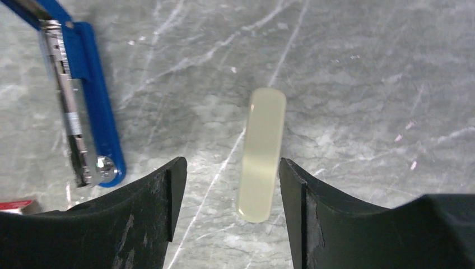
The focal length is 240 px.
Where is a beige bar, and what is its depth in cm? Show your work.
Position in the image: (264, 129)
Opposite edges: (252, 222), (269, 88)
Size in the image = sqrt((269 - 252)^2 + (222 - 88)^2) = 135 px
Actual size ≈ 10.3 cm
Depth = focal length * actual size / size in the image = 240 * 10.3 / 135 = 18.3 cm
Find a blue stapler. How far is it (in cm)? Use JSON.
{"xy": [66, 36], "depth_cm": 19.0}
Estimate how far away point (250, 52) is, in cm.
21.0
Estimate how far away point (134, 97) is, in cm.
22.5
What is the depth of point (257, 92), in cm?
18.2
